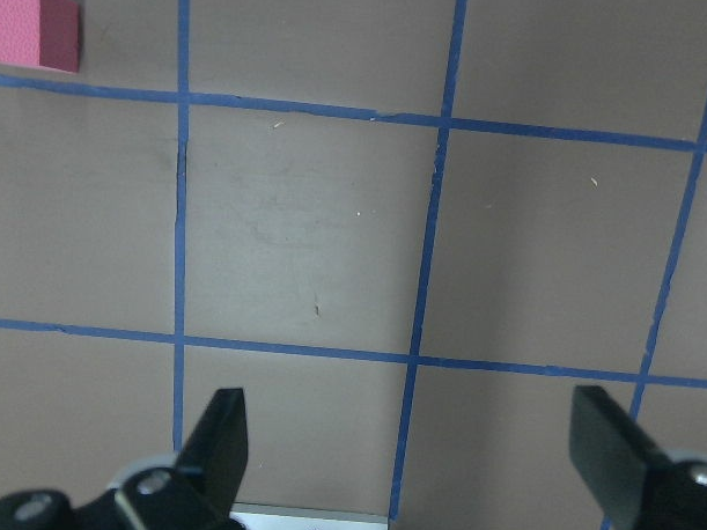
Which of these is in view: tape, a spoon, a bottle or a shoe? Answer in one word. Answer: Tape
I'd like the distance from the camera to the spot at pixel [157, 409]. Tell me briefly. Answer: I'd say 588 millimeters.
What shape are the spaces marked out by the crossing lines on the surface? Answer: Roughly square
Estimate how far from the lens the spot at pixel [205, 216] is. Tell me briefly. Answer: Its depth is about 528 millimeters.
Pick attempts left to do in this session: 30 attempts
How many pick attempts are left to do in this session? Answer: 30 attempts
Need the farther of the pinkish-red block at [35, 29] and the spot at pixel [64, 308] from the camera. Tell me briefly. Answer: The spot at pixel [64, 308] is deeper.
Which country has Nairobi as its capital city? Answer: Kenya
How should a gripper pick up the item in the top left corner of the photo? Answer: Centre the jaws over it, close them gently on two opposite sides, and lift straight up.
